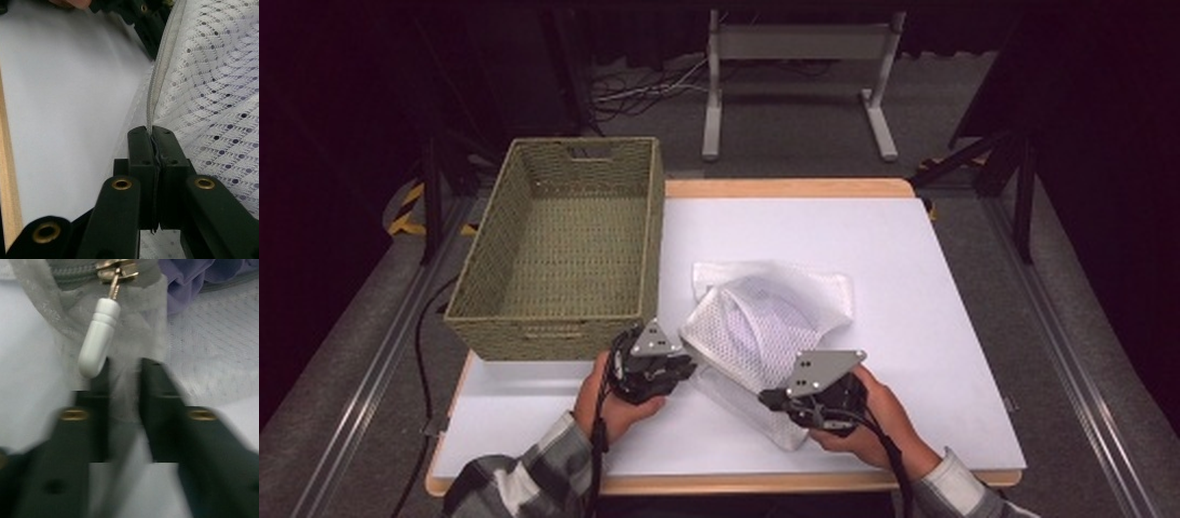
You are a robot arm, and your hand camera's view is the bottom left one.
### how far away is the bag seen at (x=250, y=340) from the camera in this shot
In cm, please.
14.6 cm.

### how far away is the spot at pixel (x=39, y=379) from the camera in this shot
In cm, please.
11.4 cm.

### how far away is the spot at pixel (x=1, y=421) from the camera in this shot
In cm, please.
10.2 cm.

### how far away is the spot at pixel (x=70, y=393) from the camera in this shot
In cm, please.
11.2 cm.

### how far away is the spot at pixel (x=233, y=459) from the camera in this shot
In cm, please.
5.1 cm.

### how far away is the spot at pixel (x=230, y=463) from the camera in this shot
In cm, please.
5.0 cm.

